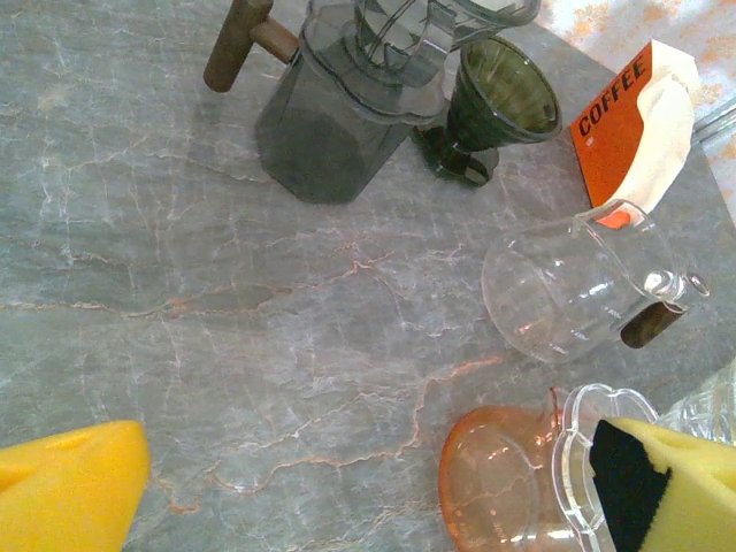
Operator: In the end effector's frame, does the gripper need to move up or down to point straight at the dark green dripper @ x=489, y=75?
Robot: Up.
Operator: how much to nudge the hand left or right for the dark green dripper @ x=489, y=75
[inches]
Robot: Right: 4.1 in.
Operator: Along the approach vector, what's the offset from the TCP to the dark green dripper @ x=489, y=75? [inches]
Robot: 14.4 in.
